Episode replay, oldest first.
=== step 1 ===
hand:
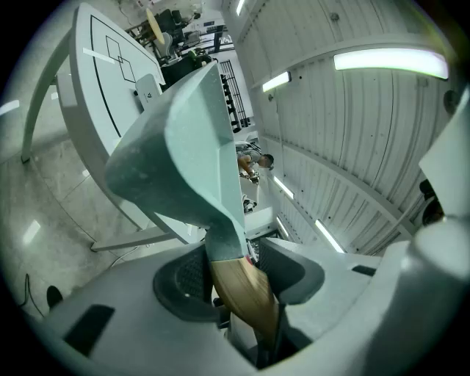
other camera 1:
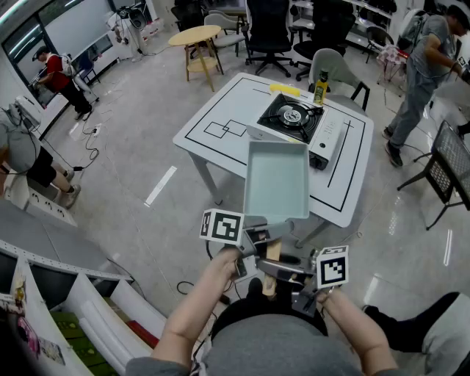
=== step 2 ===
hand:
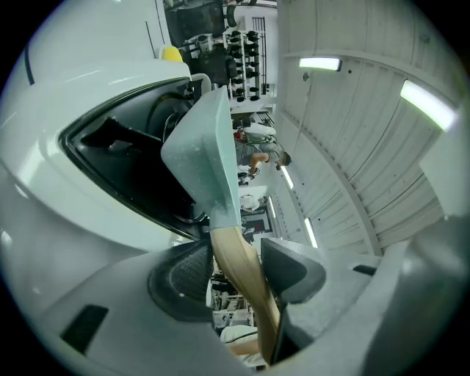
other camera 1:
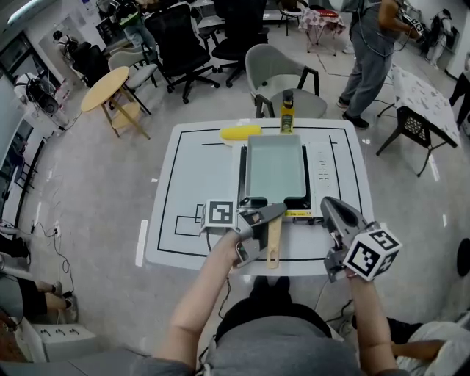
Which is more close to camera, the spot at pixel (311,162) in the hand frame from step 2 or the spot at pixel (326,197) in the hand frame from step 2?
spot at pixel (326,197) in the hand frame from step 2
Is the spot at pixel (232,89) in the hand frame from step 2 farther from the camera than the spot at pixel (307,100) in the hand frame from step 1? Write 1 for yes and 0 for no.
1
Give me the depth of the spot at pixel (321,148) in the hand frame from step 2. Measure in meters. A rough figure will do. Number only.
2.0
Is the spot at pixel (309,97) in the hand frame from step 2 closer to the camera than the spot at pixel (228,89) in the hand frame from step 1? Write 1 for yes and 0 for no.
1
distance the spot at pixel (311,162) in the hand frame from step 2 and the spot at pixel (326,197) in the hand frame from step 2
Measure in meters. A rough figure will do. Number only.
1.0
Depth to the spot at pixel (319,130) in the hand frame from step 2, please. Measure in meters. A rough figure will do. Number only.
2.0
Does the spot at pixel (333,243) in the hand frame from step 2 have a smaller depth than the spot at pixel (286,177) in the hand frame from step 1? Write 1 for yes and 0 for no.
1
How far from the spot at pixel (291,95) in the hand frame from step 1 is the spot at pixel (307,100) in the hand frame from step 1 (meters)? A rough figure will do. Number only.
0.5
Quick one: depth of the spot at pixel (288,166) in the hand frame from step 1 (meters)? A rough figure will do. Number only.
3.3
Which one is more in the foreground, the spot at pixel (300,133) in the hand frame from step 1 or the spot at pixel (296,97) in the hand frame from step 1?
spot at pixel (296,97) in the hand frame from step 1
